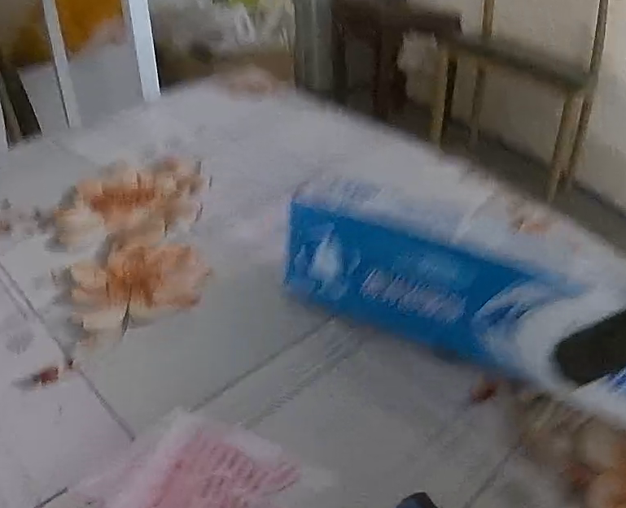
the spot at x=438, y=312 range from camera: 0.2 meters
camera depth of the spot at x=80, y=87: 1.4 meters
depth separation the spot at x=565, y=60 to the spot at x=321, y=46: 0.5 meters
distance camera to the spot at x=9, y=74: 1.2 meters
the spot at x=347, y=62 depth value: 1.7 meters
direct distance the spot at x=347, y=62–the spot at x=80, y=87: 0.9 meters
